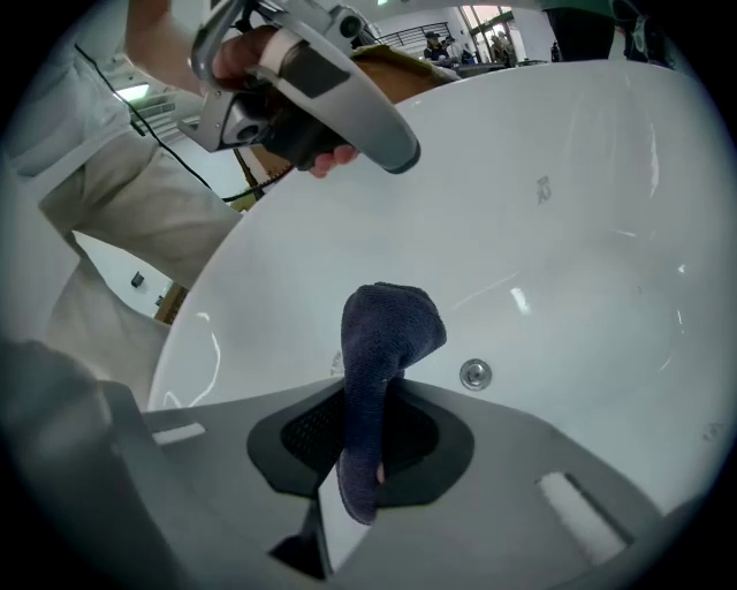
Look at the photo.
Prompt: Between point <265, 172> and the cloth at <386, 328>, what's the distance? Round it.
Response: 38 cm

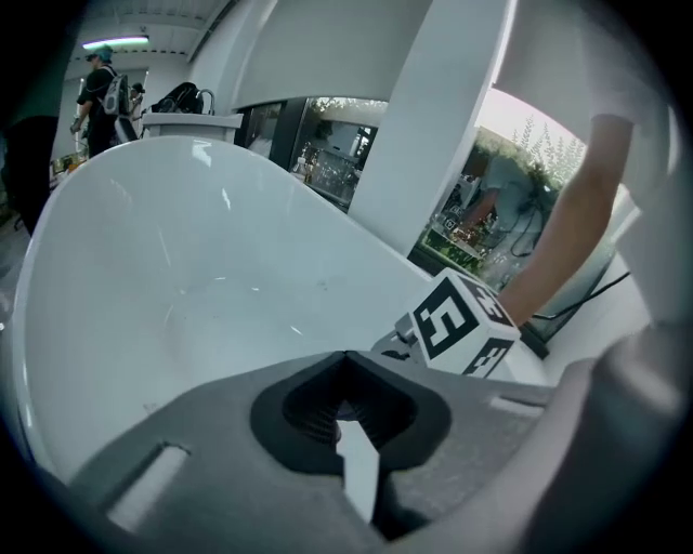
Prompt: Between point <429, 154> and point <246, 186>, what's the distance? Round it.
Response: 62 cm

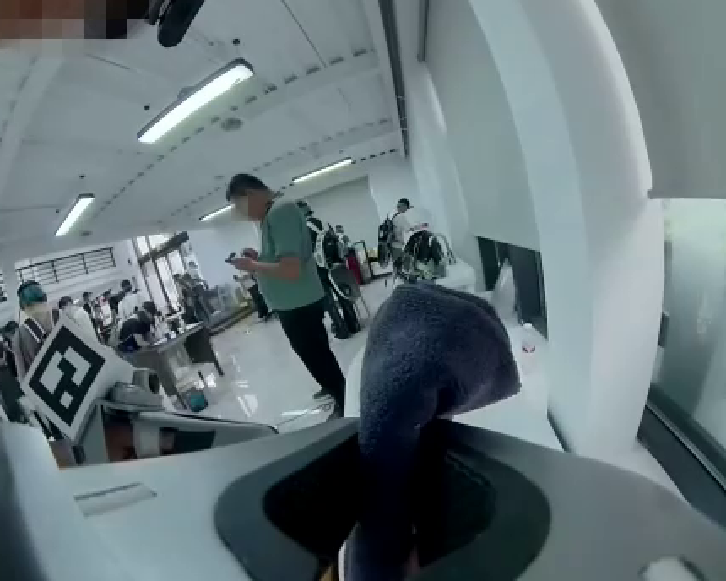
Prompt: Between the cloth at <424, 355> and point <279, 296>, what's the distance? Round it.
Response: 143 cm

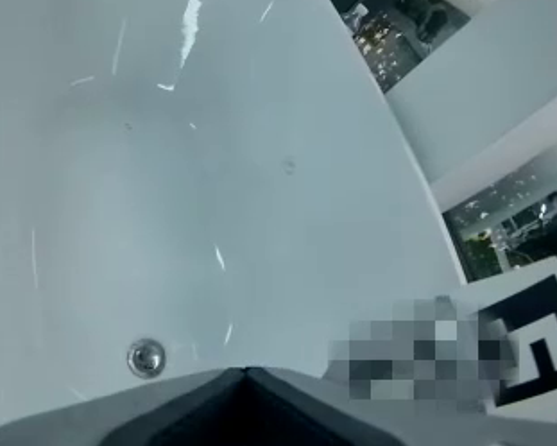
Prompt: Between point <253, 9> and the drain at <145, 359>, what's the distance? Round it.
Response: 87 cm

